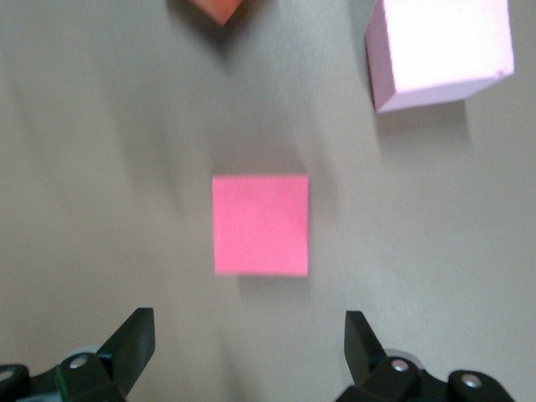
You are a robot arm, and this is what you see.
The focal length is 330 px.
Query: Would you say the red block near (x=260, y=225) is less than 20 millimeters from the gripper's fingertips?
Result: No.
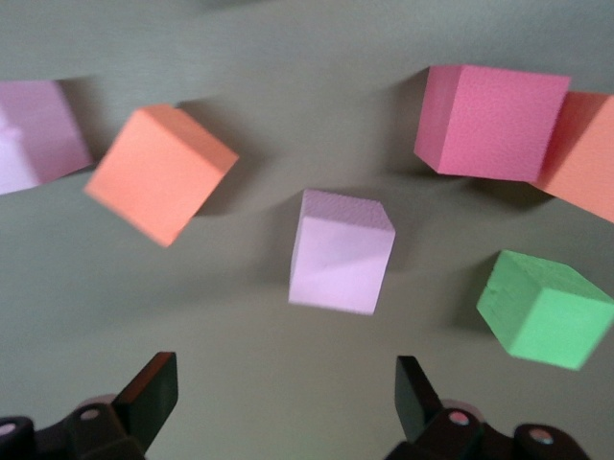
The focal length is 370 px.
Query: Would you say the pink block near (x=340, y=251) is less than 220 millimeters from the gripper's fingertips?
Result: Yes.
